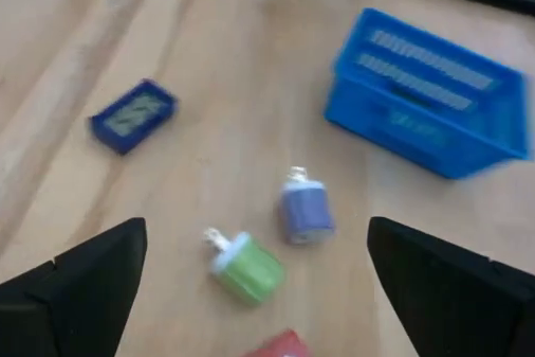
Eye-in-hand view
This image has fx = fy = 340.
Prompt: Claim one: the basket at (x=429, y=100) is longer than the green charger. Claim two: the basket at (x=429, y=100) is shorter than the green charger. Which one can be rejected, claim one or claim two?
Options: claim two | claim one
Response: claim two

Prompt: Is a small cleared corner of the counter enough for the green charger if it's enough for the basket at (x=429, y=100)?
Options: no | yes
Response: yes

